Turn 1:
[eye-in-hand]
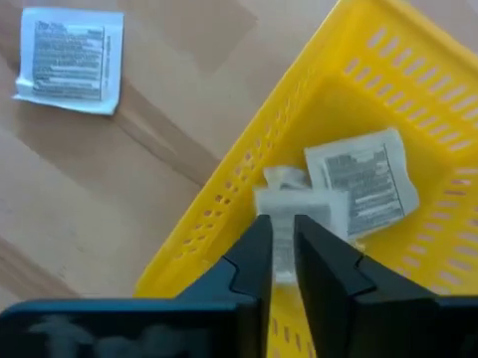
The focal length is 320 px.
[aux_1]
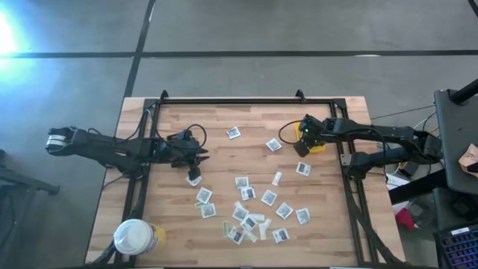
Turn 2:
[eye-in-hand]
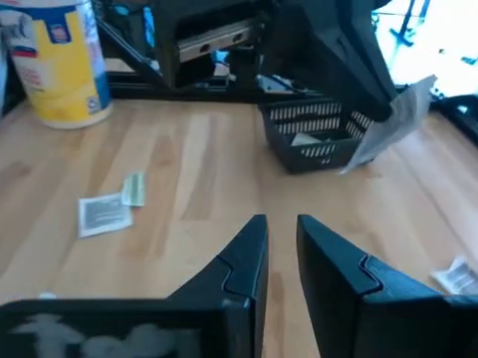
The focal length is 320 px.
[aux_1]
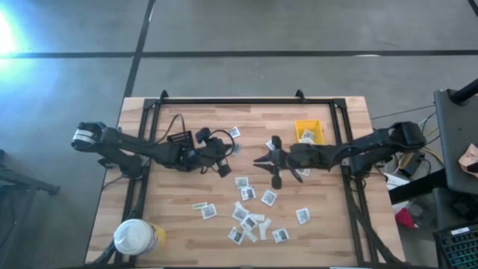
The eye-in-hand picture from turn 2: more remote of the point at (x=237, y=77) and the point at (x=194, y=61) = the point at (x=237, y=77)
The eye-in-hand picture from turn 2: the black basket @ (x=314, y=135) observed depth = 0.49 m
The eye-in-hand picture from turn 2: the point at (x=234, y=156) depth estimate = 0.44 m
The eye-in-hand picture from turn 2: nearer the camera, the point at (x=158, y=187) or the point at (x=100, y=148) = the point at (x=158, y=187)
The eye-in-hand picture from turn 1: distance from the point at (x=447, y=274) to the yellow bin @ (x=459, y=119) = 0.07 m
